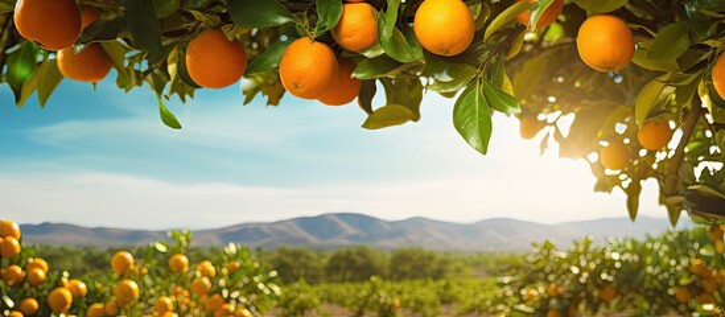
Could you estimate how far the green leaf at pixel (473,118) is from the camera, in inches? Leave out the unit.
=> 46
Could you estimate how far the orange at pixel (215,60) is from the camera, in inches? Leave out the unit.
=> 49
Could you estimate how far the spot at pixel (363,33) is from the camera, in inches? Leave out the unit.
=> 45
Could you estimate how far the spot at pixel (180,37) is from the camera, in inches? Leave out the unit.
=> 52
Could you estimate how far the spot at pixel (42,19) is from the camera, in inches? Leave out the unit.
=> 47
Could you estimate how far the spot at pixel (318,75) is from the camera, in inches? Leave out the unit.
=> 46
